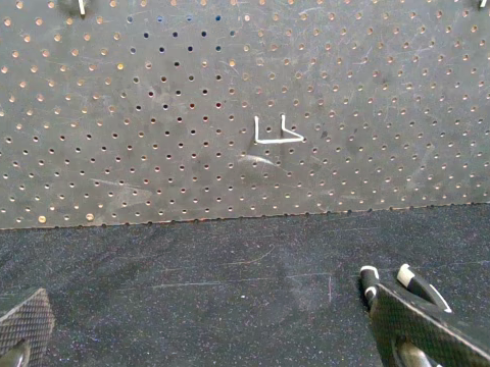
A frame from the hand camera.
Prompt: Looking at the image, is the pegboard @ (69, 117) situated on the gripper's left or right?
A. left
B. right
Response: A. left

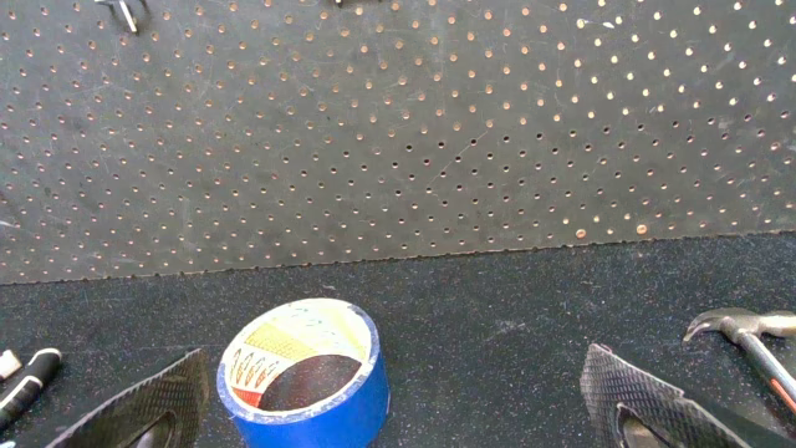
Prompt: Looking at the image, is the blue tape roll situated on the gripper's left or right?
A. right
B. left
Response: B. left

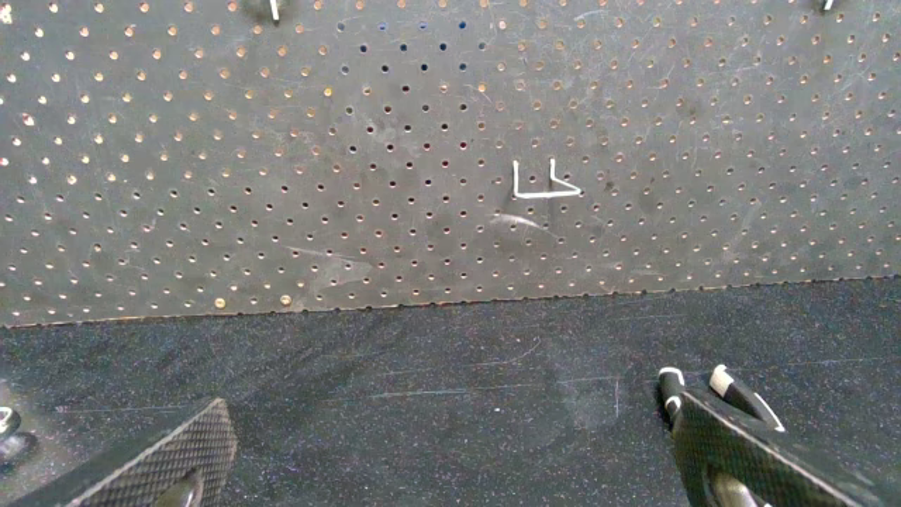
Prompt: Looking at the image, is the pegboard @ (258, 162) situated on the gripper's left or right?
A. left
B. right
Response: A. left

